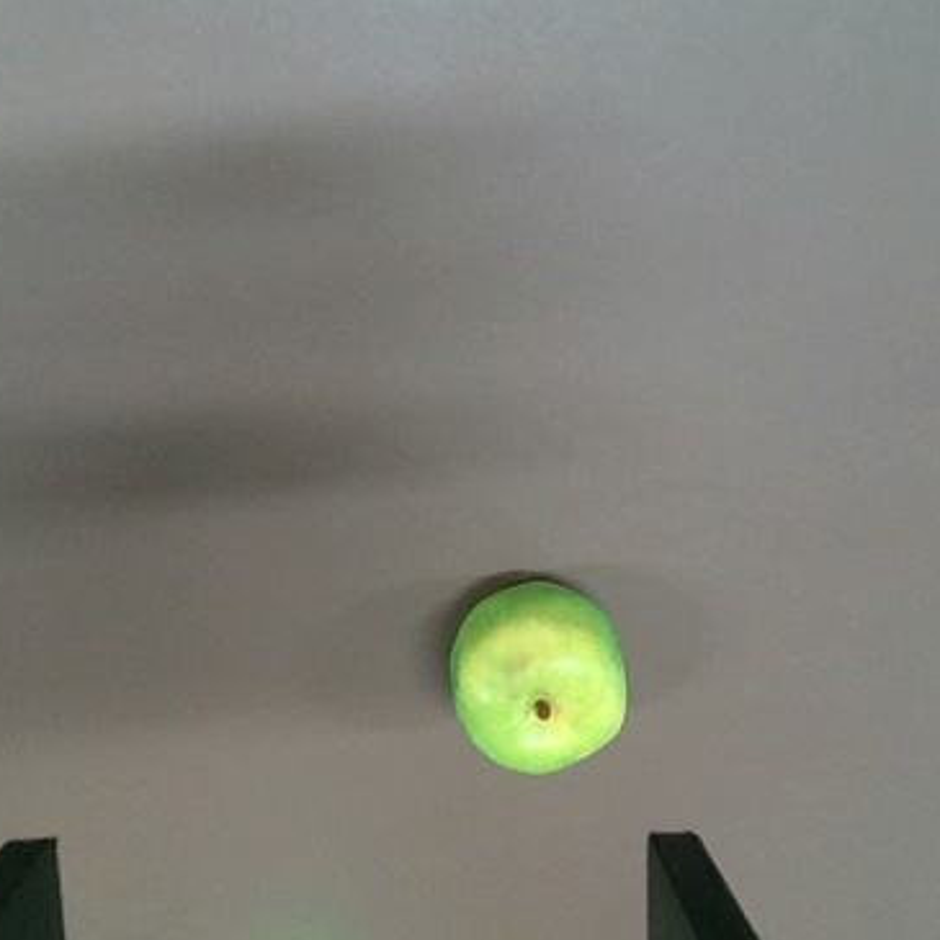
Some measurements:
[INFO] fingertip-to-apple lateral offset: 6.3 cm right.
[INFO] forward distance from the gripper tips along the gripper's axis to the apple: 25.6 cm.
